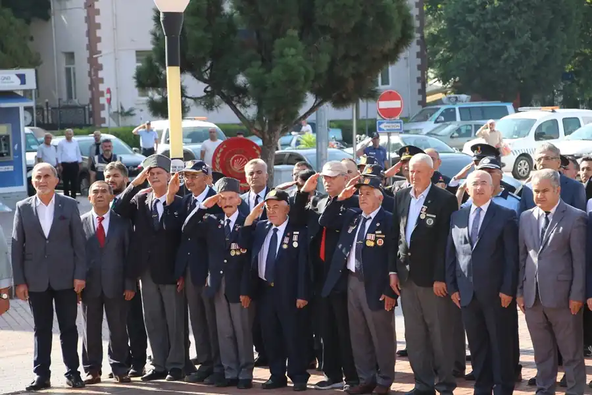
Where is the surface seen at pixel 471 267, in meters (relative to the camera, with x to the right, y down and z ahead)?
(1.42, 0.57, 14.37)

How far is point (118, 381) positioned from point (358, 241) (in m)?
3.02

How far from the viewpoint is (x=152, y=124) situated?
5693cm

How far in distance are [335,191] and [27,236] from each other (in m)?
2.83

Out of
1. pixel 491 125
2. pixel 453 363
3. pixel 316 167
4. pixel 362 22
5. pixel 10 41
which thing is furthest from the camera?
pixel 10 41

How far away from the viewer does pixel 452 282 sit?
14.6 metres

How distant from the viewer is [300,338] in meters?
16.1

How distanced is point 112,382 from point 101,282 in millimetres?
984

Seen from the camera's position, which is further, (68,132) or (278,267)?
(68,132)

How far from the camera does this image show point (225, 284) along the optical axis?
640 inches

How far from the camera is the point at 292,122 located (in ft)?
86.8

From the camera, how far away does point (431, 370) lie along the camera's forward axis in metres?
15.1

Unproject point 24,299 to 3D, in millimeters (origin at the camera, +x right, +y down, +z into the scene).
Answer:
(-2463, 920, 16121)

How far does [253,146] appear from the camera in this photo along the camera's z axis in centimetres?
2305

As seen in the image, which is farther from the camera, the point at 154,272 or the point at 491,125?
the point at 491,125

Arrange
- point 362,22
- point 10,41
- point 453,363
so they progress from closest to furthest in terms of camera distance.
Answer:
1. point 453,363
2. point 362,22
3. point 10,41

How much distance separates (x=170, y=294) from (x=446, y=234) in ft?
10.6

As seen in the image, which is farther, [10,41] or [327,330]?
[10,41]

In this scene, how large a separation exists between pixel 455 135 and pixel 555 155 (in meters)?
47.7

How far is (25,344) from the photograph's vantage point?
20.1 m

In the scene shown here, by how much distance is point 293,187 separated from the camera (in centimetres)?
1793

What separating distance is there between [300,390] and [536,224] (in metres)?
2.94

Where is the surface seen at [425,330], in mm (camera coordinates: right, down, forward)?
(1107, 1136, 15177)
